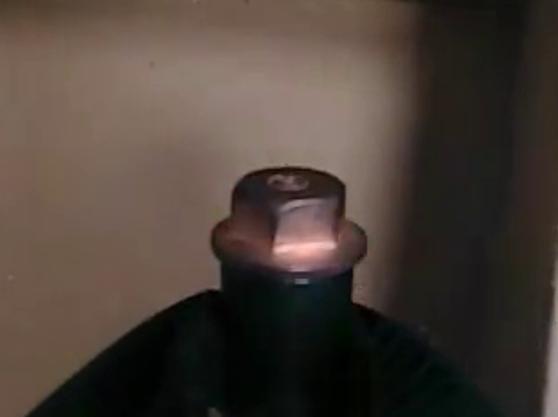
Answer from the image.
the spot at pixel [247, 83] or the black sleeve at [285, 398] nearer to camera

The black sleeve at [285, 398] is nearer.

need distance the spot at pixel [247, 83] to the spot at pixel [319, 416]

Roughly 0.084 metres.

Not the pixel distance, the real one: how far is the copper bolt at [288, 225] from the black sleeve at [285, 398]?

Looks like 0.028 metres.

Estimate the depth separation of the spot at pixel [263, 60] relative to the spot at pixel [319, 416].

0.057 metres more distance.

